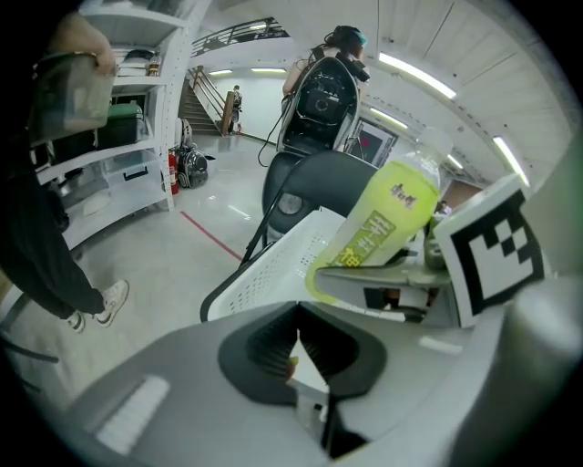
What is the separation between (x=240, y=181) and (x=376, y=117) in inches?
203.97

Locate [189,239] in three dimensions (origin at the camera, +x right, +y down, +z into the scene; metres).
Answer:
(-0.776, 0.043, 0.847)

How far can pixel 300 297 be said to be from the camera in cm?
37.8

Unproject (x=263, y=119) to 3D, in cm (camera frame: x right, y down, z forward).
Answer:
(-101.8, -360.4, 351.8)

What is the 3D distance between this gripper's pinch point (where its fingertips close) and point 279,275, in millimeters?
235

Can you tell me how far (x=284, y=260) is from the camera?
31.0 cm

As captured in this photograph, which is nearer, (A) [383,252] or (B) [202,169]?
(A) [383,252]

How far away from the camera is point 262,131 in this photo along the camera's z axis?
374.2 centimetres

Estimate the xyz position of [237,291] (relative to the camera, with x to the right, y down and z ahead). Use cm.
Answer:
(-7.2, 7.1, 15.4)

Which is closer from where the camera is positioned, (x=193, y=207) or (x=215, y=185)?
(x=193, y=207)

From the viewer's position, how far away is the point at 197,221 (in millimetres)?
998

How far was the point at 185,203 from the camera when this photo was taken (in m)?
1.08

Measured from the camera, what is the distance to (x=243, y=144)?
334.7cm

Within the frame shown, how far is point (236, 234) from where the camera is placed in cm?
104.6

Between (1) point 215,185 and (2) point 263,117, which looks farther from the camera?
(2) point 263,117

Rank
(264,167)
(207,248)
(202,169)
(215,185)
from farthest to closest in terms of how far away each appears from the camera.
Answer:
(264,167), (215,185), (202,169), (207,248)

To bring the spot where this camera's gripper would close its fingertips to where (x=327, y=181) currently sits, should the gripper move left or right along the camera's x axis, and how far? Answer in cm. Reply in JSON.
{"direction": "right", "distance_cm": 8.5}

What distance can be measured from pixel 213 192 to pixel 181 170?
431 millimetres

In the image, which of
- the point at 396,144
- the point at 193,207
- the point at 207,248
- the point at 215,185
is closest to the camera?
the point at 207,248

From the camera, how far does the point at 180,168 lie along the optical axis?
111.1cm

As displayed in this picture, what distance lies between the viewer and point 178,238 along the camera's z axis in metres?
0.81

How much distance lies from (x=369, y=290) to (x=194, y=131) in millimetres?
4340

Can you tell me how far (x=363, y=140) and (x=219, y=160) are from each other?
5.75 m

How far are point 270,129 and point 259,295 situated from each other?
4.85 metres

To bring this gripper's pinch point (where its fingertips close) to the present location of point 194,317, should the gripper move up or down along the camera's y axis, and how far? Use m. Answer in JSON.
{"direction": "down", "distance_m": 0.368}

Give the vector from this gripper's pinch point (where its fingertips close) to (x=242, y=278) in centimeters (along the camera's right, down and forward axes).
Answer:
(-7.3, 0.2, 4.8)

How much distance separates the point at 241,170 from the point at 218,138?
242.5 cm
